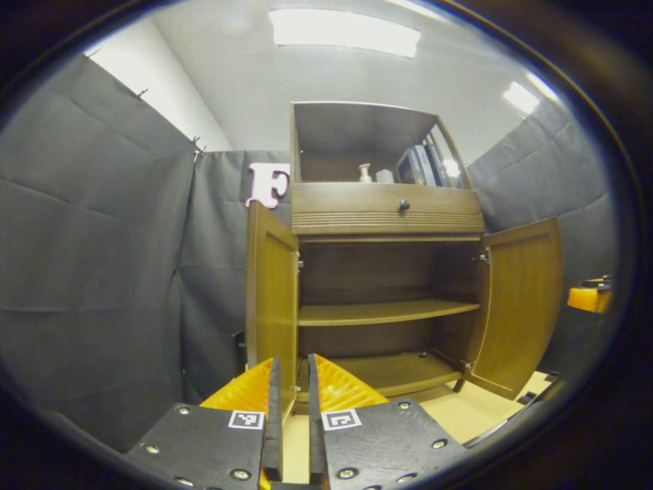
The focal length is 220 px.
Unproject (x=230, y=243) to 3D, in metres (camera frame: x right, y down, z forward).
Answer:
(-0.544, -0.008, 1.150)

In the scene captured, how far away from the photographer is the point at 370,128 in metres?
0.91

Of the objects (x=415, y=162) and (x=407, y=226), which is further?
(x=415, y=162)

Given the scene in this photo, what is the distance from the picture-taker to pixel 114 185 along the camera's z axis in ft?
1.87

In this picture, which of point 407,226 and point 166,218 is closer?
point 407,226

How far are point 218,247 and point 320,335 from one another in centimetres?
76.9

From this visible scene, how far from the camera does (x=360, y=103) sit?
79.4 cm

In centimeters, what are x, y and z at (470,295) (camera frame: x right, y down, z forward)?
(52.5, 19.4, 63.9)

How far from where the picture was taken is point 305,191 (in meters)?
0.61

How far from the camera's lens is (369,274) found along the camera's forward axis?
3.013ft

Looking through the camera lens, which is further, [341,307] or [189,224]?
[189,224]

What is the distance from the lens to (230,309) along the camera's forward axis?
41.07 inches

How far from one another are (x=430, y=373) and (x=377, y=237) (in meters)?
0.62

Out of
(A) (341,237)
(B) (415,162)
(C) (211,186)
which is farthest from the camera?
(C) (211,186)

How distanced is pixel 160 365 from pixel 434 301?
1226 millimetres

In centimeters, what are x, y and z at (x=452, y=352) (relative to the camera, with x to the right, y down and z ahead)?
(52.9, 47.0, 66.5)

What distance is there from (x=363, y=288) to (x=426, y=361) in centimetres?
47.5

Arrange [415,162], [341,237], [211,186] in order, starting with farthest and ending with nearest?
[211,186]
[415,162]
[341,237]

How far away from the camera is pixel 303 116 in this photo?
844 mm

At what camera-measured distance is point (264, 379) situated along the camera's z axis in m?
0.10

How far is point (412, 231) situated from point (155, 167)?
1.27m

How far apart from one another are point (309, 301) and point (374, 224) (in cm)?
49.2

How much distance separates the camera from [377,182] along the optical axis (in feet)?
3.31
